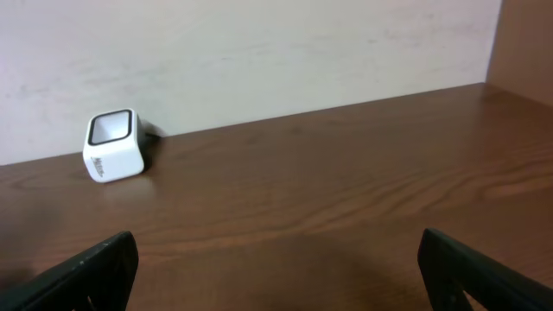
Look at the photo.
Input: How far must the end effector move forward until its tips are level with the white scanner? I need it in millimetres.
Output: approx. 336 millimetres
Input: The white scanner, relative to the gripper: left side or right side?
Output: left
